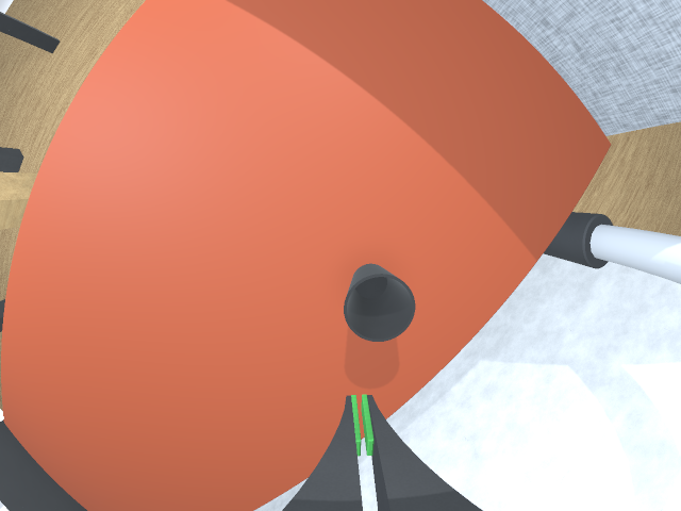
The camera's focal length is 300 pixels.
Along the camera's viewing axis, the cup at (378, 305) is 37 cm out.
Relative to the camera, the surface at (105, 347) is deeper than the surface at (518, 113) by 7 cm.
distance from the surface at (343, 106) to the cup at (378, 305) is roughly 26 cm
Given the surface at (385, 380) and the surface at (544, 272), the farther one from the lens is the surface at (544, 272).
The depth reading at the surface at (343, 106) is 36 cm.
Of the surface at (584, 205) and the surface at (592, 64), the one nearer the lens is the surface at (592, 64).
